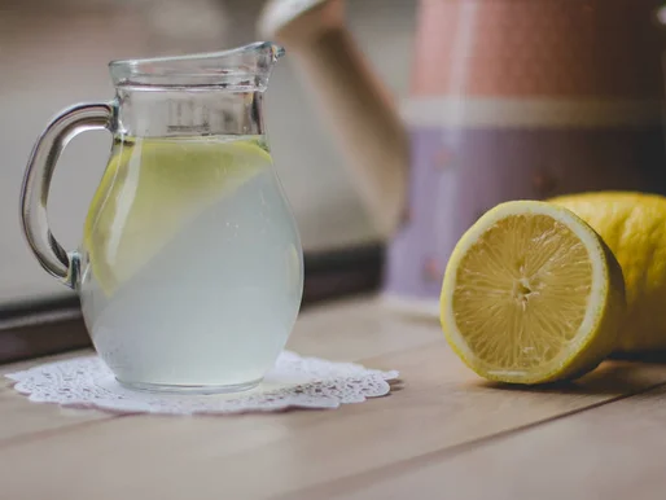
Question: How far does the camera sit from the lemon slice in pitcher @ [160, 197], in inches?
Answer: 22.5 in

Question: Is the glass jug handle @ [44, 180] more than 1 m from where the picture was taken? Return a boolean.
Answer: False

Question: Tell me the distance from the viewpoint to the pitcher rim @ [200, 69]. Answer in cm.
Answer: 59.0 cm

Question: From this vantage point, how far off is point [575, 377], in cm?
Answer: 62.5 cm

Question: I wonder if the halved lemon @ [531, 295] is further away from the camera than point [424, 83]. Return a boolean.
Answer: False

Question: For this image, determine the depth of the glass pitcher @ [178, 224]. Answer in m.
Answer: 0.569 m

